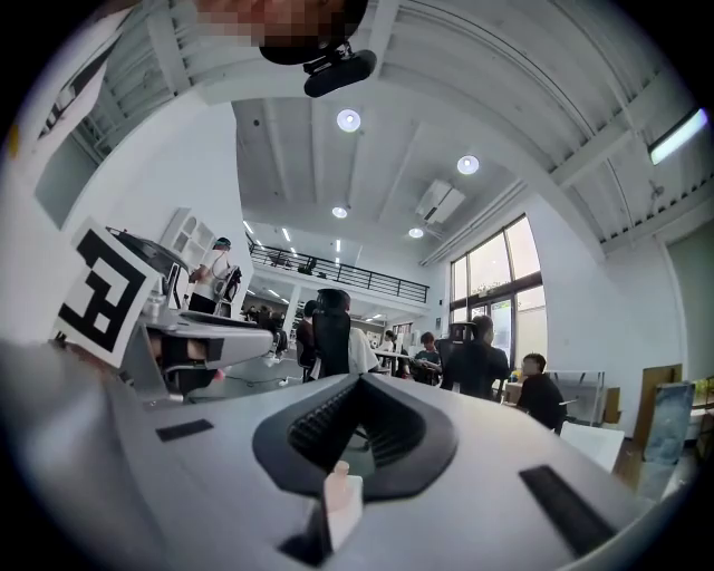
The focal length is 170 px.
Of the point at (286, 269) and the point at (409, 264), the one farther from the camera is the point at (409, 264).
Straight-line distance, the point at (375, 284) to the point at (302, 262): 3.14 m.
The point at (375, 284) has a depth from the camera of 6.85 m.
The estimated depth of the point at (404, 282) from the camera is 7.07 m.
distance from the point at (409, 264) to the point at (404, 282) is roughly 0.92 m
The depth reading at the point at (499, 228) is 4.05 m.
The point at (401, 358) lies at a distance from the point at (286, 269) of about 5.44 m.
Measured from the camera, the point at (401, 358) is 2.15 m away.
